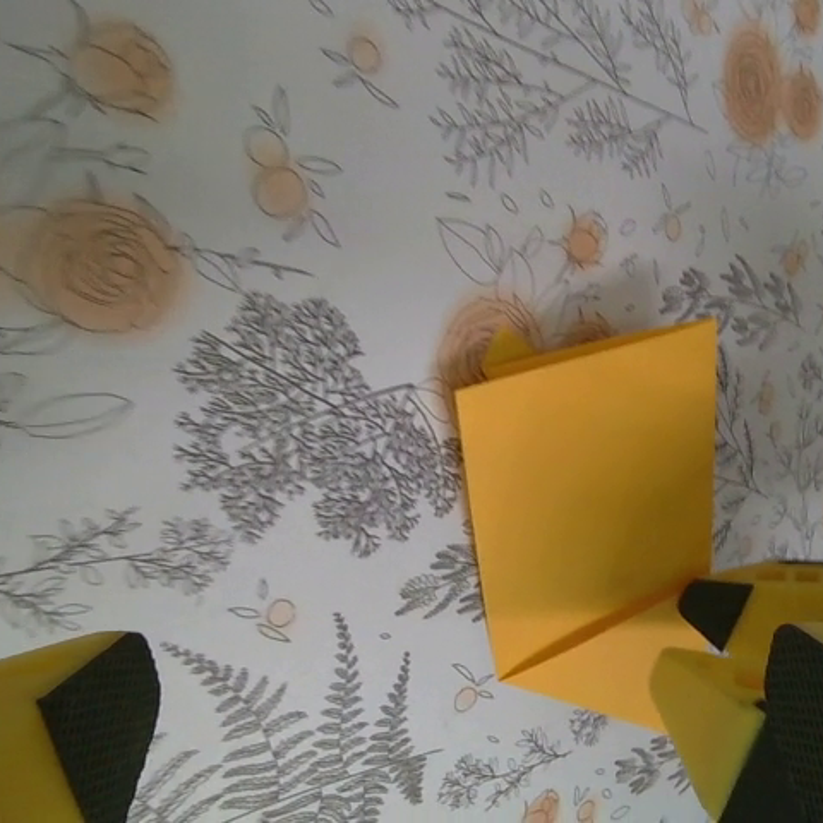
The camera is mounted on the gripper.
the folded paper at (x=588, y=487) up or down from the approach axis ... down
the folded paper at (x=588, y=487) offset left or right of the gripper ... 4cm right
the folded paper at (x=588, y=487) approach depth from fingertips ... 11cm
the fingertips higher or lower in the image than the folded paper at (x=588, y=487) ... lower
